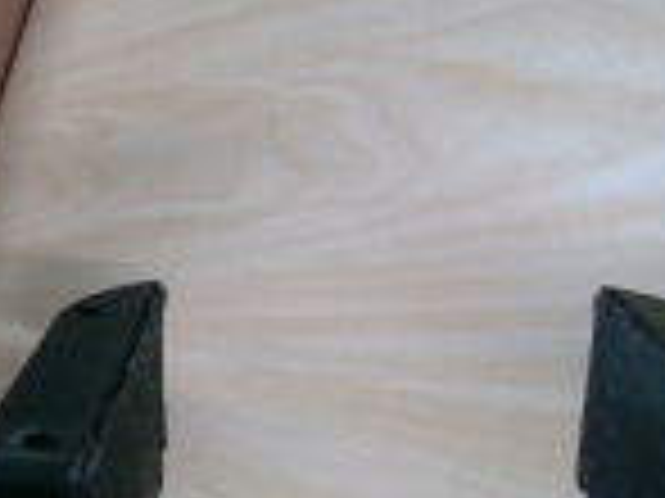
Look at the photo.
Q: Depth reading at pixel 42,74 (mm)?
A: Roughly 399 mm from the viewpoint.
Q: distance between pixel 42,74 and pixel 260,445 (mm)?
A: approx 237 mm
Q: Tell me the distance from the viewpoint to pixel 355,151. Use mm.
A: Close to 227 mm.
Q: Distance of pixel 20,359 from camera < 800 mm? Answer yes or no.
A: yes
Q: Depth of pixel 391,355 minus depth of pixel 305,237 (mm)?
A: Estimated -34 mm.
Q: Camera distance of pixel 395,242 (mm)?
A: Roughly 207 mm.
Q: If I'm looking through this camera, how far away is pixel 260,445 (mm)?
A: I'd estimate 219 mm.
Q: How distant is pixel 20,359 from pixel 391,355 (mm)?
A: Just about 181 mm.
